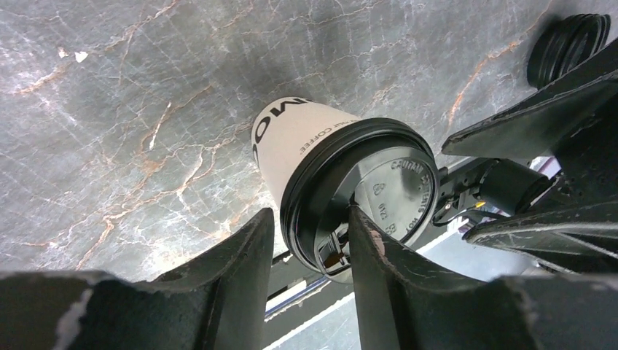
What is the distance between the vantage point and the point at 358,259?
0.111 m

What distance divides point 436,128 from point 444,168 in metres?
0.063

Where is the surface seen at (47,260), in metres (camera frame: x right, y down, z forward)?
(-0.174, 0.055, 0.203)

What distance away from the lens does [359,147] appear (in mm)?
138

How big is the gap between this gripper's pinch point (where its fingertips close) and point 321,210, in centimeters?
1.7

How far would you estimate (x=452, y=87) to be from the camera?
1.051 feet

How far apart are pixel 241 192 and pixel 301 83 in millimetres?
97

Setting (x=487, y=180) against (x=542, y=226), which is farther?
(x=487, y=180)

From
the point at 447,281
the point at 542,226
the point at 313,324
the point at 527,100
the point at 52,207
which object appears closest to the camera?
the point at 447,281

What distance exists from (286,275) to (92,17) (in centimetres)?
26.2

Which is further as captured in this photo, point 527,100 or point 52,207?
point 52,207

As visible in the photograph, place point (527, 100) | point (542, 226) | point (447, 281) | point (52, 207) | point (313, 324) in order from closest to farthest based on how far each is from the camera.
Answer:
point (447, 281) < point (542, 226) < point (527, 100) < point (52, 207) < point (313, 324)

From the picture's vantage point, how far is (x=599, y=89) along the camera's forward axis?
0.151m

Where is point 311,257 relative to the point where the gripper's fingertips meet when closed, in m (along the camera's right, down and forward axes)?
(0.001, 0.019, -0.006)

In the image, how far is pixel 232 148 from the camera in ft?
0.760

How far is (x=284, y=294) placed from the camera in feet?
1.102

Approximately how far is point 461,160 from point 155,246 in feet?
1.140

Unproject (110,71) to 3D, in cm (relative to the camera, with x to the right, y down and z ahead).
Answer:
(-11.4, -5.9, 17.4)

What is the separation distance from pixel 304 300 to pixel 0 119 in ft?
0.979

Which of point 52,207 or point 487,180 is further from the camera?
point 487,180

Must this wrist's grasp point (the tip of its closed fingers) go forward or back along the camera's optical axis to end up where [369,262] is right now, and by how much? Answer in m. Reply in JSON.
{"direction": "back", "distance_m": 0.059}

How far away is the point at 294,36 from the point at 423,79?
140 millimetres

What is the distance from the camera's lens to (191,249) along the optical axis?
0.833ft

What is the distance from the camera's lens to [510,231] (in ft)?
0.476

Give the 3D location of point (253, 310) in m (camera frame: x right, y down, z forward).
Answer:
(-0.019, 0.042, 0.097)

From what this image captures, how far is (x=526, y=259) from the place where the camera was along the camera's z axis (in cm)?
69.1

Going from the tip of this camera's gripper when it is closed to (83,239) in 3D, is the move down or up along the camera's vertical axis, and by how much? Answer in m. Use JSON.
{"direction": "down", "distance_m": 0.024}
